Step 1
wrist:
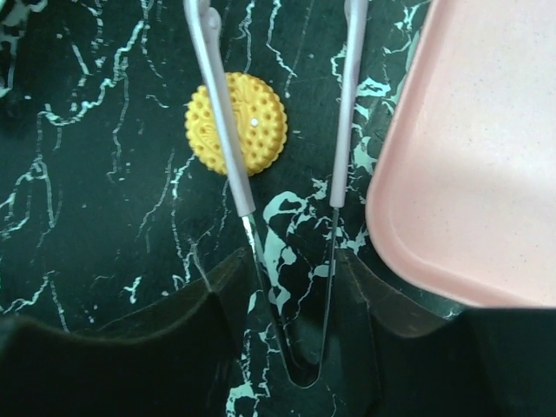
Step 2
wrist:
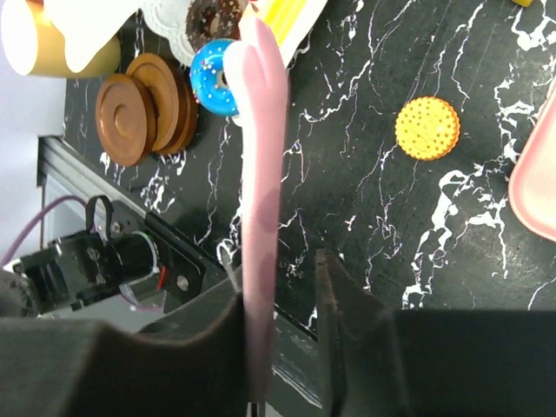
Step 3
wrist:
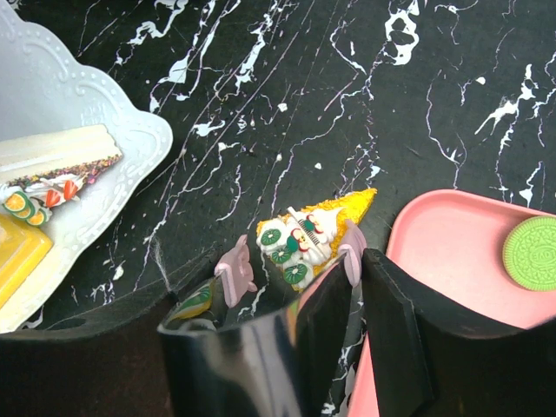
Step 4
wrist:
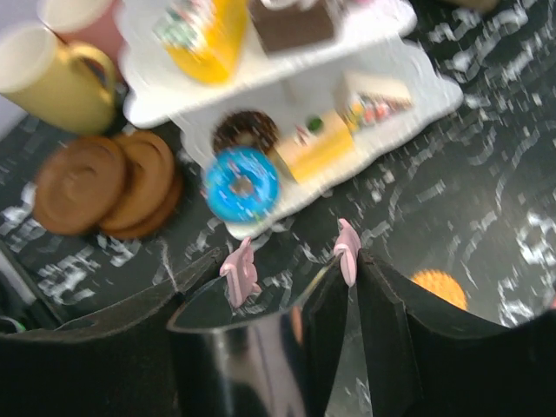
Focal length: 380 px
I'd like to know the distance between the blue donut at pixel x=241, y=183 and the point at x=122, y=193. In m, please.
about 0.139 m

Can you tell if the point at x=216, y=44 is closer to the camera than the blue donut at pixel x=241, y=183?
yes

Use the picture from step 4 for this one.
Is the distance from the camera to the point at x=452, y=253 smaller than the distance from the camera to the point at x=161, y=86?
no

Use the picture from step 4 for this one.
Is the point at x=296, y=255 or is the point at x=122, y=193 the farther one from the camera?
the point at x=122, y=193

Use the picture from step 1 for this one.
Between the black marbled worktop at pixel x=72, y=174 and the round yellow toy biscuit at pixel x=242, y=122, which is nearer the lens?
the round yellow toy biscuit

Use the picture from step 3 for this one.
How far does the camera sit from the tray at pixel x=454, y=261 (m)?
about 0.221 m

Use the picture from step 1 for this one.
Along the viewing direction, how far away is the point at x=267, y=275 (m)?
about 0.189 m

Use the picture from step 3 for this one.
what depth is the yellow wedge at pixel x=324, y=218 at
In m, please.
about 0.204 m

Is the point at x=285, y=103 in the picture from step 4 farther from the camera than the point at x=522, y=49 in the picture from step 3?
yes

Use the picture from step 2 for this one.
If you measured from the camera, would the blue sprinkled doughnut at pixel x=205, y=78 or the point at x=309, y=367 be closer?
the blue sprinkled doughnut at pixel x=205, y=78

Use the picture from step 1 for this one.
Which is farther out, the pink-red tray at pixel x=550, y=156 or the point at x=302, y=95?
the point at x=302, y=95

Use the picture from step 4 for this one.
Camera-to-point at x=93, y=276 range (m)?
about 0.398 m

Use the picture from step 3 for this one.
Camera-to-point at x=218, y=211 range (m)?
about 0.251 m

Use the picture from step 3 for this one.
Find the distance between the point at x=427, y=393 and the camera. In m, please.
about 0.064 m

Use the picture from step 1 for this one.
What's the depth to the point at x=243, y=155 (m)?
about 0.172 m

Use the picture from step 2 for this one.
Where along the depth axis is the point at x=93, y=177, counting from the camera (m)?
about 0.606 m

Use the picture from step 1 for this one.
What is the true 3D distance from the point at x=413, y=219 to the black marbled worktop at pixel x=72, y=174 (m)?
about 0.185 m

